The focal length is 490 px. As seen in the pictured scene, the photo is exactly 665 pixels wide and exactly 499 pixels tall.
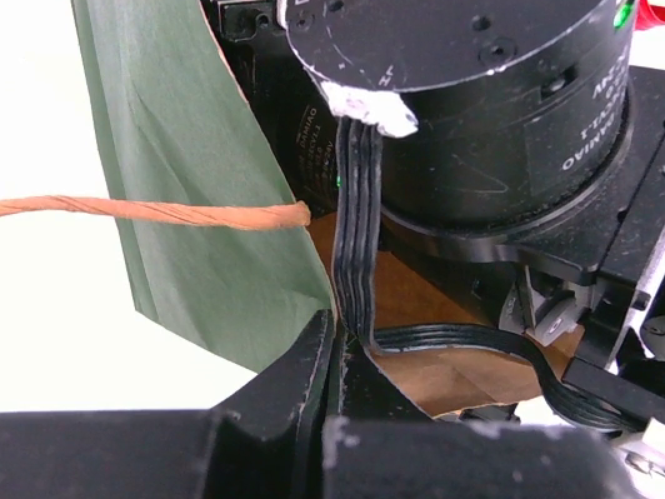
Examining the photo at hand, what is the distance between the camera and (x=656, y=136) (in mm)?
106

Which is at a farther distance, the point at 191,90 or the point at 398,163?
the point at 191,90

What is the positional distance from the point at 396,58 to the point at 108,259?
0.314m

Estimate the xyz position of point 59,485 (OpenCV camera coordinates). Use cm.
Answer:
(-1.7, 1.5, 3.1)

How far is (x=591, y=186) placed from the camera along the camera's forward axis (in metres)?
0.101

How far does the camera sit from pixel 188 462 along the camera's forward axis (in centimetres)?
3.2

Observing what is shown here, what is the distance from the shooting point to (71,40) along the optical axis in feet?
1.025

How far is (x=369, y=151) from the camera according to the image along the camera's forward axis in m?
0.092

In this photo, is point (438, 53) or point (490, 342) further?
point (490, 342)

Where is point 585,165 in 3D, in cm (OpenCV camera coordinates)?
(5.1, -1.7, 9.7)

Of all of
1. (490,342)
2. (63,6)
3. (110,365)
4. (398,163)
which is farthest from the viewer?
(110,365)

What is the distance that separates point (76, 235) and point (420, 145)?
0.999ft

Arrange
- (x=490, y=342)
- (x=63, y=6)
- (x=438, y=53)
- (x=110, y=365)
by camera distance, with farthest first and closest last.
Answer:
1. (x=110, y=365)
2. (x=63, y=6)
3. (x=490, y=342)
4. (x=438, y=53)

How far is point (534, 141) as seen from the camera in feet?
0.278

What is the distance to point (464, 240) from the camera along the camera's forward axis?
0.108 meters

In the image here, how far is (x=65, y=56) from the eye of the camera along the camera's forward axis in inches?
12.28

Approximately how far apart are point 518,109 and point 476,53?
12 mm

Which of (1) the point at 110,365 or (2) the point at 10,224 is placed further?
(1) the point at 110,365

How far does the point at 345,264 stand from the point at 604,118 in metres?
0.060

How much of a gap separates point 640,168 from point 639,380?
0.155ft

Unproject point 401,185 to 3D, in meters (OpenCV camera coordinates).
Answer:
(0.015, -0.013, 0.104)

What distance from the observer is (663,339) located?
4.27 inches

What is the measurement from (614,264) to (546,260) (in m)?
0.013
